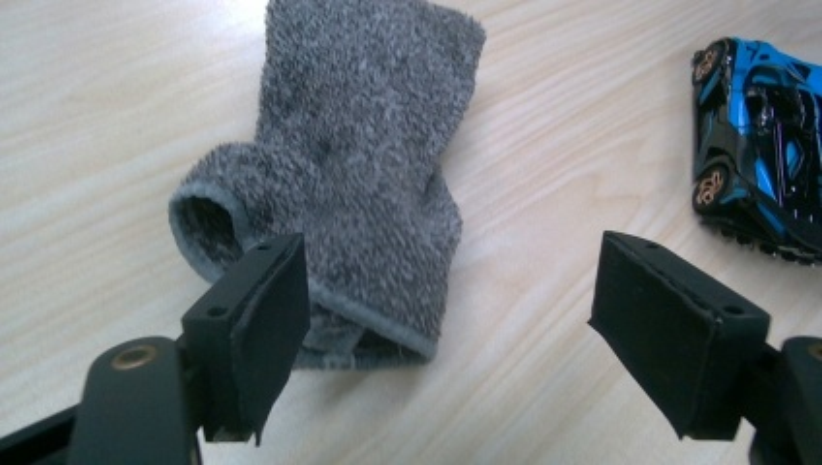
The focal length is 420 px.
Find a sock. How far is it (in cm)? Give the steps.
Pixel: (359, 146)
Opposite edges: (198, 162), (450, 195)
Apparent span = √((450 - 198)² + (195 - 162)²) = 254 px
Real span ≈ 8.6 cm
Distance = focal length · real span / apparent span = 420 · 8.6 / 254 = 14.2 cm
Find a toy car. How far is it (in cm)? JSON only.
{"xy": [766, 136], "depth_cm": 19.4}
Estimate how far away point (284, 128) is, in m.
0.16
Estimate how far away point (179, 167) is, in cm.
17.7
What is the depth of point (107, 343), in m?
0.14
